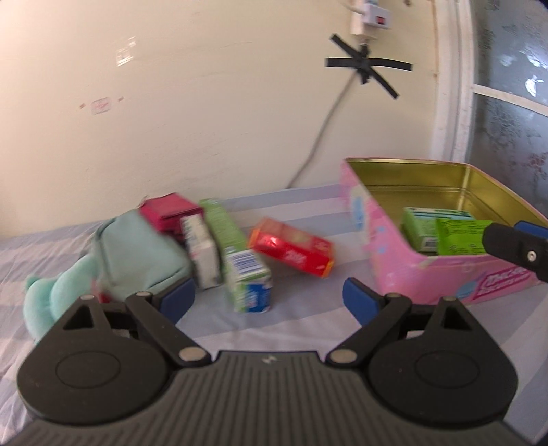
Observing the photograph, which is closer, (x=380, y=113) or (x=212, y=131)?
(x=212, y=131)

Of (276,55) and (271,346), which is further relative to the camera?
(276,55)

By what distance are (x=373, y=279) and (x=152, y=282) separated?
0.22m

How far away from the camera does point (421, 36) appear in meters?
0.40

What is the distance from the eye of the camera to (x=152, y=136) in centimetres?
38.4

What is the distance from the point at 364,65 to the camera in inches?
16.17

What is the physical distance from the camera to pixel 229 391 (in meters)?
0.05

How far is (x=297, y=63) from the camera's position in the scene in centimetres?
38.8

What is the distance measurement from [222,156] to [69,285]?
1.097 feet

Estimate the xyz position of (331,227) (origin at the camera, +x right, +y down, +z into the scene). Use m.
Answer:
(0.090, 0.008, 0.356)

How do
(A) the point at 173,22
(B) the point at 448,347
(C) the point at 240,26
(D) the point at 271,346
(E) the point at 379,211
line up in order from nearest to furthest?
(B) the point at 448,347 → (D) the point at 271,346 → (E) the point at 379,211 → (A) the point at 173,22 → (C) the point at 240,26

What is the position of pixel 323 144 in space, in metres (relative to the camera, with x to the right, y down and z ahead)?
(0.109, -0.150, 0.480)

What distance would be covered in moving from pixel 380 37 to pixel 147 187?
1.804ft

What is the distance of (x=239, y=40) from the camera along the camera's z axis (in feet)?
1.13

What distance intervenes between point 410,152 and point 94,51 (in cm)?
69.9

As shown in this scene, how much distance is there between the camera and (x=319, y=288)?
0.835 ft

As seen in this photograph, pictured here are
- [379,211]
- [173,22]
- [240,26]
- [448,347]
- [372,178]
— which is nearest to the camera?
[448,347]

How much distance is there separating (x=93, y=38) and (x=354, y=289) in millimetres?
487

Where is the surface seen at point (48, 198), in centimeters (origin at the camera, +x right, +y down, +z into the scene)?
(-42.9, -4.5, 36.3)

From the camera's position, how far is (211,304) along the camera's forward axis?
24.1 cm

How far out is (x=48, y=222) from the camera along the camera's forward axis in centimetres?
38.3

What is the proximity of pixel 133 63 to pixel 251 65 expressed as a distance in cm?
19.9

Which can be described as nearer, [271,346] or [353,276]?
[271,346]
